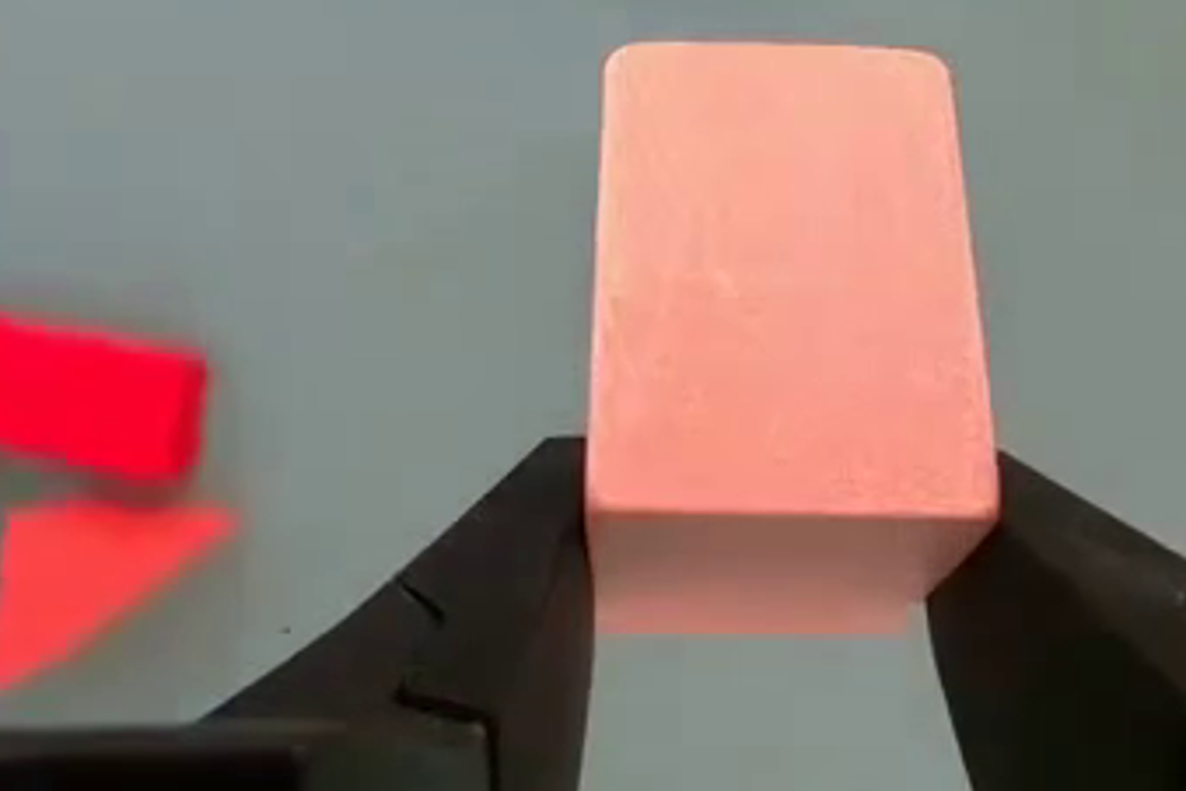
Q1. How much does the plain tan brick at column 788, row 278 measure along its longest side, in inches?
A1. 2.1 in end to end.

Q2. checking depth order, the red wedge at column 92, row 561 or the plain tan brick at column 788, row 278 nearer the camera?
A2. Pretty sure it's the plain tan brick.

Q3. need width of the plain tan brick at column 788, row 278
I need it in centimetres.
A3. Close to 2.9 cm.

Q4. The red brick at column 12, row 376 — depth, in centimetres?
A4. 26.6 cm or so.

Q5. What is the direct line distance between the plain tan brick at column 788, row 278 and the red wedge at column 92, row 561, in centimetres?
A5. Best guess: 22.3 cm.

